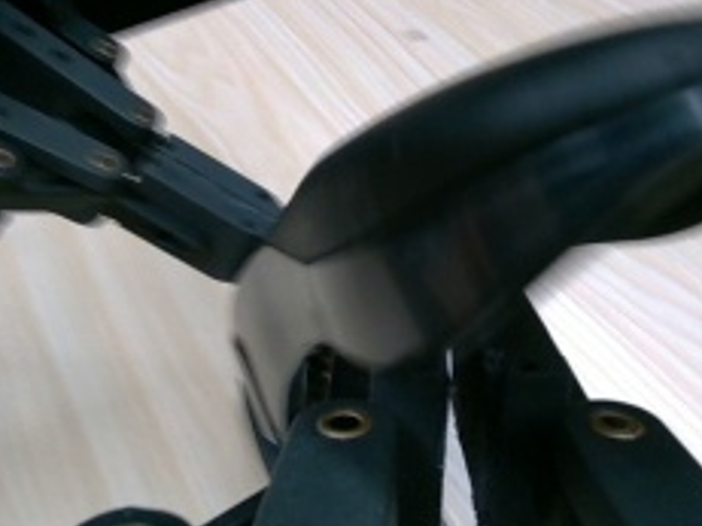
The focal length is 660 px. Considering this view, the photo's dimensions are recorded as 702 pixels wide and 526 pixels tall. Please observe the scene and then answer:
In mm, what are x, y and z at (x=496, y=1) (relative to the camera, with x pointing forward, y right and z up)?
(460, 102, 182)

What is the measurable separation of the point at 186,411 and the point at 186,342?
0.035 m

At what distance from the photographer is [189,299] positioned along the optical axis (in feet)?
1.037

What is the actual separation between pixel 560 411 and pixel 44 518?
0.794ft

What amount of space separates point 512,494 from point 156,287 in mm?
268

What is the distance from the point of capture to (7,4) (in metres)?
0.161

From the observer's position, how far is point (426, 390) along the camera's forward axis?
0.267 ft

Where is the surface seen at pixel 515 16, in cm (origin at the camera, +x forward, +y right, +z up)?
(44.7, 11.2, 16.7)

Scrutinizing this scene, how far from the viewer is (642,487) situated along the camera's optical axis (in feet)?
0.199

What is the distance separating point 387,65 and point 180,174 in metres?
0.284

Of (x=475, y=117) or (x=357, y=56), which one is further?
(x=357, y=56)

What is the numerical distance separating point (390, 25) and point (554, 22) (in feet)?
0.361

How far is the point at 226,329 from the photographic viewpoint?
304mm

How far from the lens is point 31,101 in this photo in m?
0.164

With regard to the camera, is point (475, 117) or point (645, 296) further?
point (645, 296)

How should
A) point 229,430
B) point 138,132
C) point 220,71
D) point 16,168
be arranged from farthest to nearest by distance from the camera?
point 220,71
point 229,430
point 138,132
point 16,168

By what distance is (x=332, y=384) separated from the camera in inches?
3.49

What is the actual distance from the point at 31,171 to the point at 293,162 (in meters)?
0.230

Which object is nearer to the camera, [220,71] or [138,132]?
[138,132]

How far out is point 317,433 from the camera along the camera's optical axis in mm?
72

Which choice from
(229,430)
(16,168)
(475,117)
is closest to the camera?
(475,117)

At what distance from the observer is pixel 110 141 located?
6.50 inches

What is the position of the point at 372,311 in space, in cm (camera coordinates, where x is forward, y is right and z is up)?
(7.7, 0.3, -0.6)
